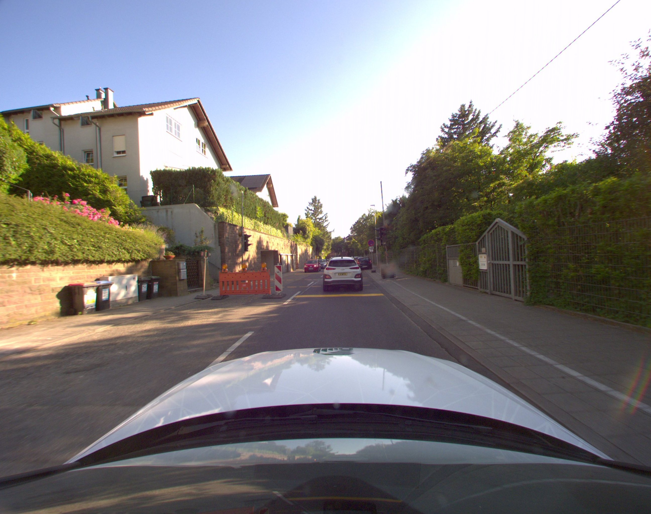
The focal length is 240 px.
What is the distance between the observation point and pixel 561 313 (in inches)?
205

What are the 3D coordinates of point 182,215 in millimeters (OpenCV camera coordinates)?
(-9119, -2472, 15112)

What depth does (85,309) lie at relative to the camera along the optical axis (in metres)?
7.35

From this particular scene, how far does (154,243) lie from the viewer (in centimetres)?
1062

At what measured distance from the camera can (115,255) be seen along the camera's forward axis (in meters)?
8.56

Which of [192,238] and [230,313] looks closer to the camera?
[230,313]

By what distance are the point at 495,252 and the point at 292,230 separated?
3256 centimetres

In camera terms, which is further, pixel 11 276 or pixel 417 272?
pixel 417 272

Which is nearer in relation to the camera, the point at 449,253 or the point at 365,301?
the point at 365,301

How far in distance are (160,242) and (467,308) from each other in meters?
12.4

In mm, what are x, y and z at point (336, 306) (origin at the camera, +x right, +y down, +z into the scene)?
(192, 1577, 7648)

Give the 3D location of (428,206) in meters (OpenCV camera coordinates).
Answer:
(6.43, -3.17, 15.89)

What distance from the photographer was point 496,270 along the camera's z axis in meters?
7.62

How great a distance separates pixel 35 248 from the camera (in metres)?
6.27

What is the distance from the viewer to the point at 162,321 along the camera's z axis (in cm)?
634

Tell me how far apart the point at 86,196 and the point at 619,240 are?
20303mm

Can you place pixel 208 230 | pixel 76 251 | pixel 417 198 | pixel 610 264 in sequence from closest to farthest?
pixel 610 264
pixel 76 251
pixel 208 230
pixel 417 198

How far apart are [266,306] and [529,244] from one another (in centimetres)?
758

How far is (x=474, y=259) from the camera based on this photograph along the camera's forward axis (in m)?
8.61

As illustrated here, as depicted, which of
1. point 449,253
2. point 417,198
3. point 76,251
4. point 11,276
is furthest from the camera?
point 417,198

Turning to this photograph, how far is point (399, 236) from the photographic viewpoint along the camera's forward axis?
22.3 metres

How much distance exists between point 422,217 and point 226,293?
12.1 meters

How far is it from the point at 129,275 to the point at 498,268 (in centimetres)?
1272
